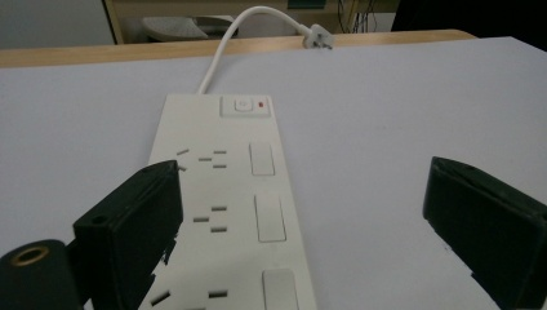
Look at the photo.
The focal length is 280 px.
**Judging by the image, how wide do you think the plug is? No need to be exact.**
Approximately 41 mm

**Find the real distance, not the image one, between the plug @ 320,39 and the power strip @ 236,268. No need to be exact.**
Approximately 346 mm

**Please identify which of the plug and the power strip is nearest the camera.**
The power strip

